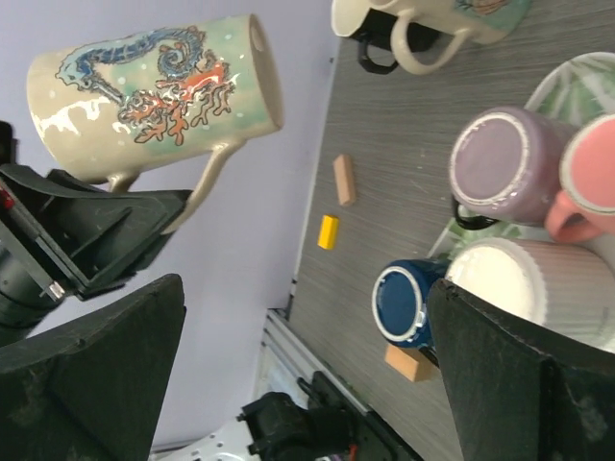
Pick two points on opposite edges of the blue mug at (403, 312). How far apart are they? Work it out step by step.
True size ≈ 8.2 cm
Edge pixels: (397, 346), (414, 259)
Size in pixels = √((414 − 397)² + (346 − 259)²) = 89 px
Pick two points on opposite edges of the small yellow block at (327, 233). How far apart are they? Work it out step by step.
True size ≈ 5.3 cm
Edge pixels: (325, 249), (331, 216)
Size in pixels = √((331 − 325)² + (249 − 216)²) = 34 px
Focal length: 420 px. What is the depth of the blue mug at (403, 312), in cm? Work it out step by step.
Depth = focal length × true size / size in pixels = 420 × 8.2 / 89 = 38.7 cm
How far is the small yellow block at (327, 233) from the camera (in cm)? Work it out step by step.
Depth = focal length × true size / size in pixels = 420 × 5.3 / 34 = 65.5 cm
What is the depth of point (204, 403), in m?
0.829
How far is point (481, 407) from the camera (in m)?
0.101
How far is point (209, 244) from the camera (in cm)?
74.6
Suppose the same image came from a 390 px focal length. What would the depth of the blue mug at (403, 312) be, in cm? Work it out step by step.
Depth = focal length × true size / size in pixels = 390 × 8.2 / 89 = 35.9 cm
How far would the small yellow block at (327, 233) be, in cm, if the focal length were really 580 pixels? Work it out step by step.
Depth = focal length × true size / size in pixels = 580 × 5.3 / 34 = 90.4 cm
